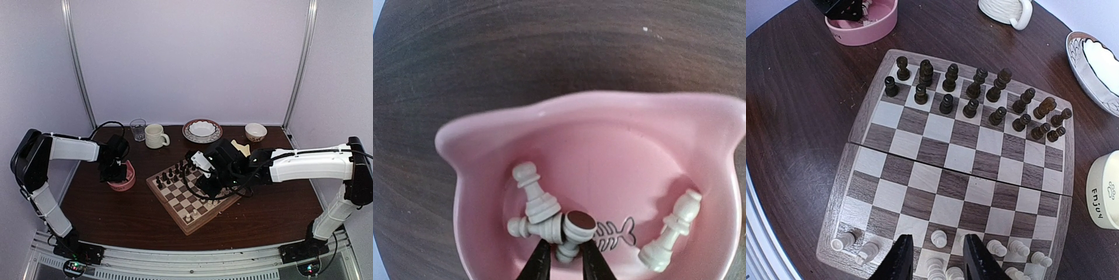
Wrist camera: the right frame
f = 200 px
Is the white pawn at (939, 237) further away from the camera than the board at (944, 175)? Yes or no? no
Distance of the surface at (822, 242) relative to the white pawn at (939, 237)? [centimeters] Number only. 12.9
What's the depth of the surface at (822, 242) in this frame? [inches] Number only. 6.8
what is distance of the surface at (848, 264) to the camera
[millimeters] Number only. 169
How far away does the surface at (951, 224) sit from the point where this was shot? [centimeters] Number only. 19.2
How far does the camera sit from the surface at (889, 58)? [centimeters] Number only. 25.1
